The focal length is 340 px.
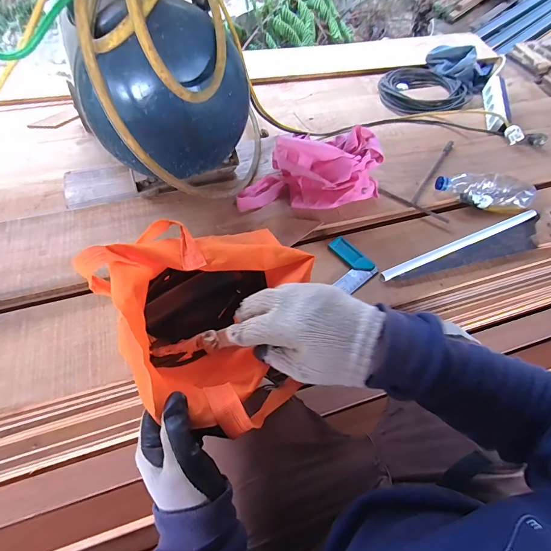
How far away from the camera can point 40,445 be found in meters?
0.58

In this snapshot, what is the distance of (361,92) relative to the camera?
3.950 feet

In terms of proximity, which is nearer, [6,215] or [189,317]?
[189,317]

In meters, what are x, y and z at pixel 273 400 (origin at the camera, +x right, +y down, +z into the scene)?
(-0.003, 0.164, 0.442)

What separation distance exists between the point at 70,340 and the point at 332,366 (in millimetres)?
489

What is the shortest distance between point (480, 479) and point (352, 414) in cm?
31.9

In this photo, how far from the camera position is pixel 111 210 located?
2.432 ft

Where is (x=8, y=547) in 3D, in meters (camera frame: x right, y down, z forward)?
(-0.502, 0.512, 0.645)

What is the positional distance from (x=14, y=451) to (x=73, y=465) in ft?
0.66

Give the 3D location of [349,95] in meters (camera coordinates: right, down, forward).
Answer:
(0.263, -0.639, 1.198)

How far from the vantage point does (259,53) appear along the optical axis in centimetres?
244.1

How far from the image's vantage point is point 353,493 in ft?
1.40

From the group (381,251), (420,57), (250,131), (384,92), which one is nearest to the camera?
(381,251)

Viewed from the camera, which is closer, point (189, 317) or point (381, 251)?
point (189, 317)

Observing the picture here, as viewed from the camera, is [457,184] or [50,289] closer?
[50,289]

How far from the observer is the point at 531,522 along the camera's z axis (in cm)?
25.0

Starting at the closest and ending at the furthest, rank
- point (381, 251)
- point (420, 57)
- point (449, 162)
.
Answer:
point (381, 251)
point (449, 162)
point (420, 57)

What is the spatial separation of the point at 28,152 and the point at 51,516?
87.3 cm

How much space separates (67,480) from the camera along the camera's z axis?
71.7cm

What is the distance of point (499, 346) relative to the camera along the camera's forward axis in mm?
1031

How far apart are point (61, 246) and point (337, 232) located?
1.861 feet

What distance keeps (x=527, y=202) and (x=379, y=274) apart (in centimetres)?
43.0

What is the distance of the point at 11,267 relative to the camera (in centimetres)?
65.4
